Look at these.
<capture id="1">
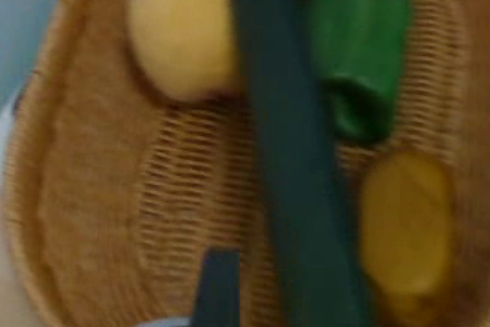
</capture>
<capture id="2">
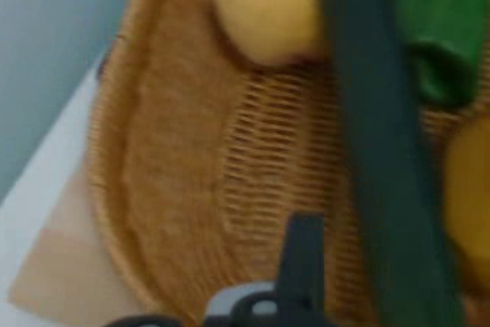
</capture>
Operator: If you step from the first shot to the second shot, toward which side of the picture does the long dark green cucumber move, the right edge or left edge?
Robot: Right edge
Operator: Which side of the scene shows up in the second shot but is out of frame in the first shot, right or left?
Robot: Left
